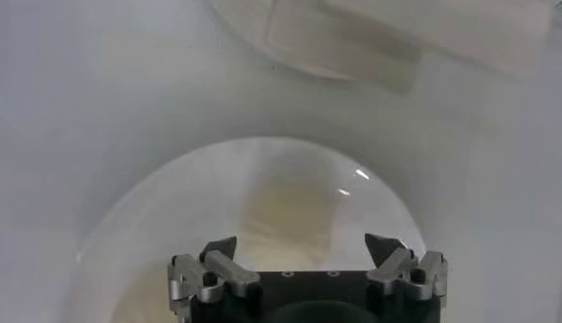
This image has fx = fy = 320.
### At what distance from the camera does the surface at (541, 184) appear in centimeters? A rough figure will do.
33 cm

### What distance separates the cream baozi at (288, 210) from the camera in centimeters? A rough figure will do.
27 cm

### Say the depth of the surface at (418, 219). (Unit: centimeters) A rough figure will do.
31 cm

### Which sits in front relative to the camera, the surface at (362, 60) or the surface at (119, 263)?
The surface at (119, 263)

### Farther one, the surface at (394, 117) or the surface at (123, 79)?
The surface at (394, 117)

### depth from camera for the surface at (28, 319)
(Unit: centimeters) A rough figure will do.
24 cm

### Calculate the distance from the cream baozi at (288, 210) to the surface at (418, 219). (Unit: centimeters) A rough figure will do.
14 cm

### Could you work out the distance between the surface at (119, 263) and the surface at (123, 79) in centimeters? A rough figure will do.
14 cm

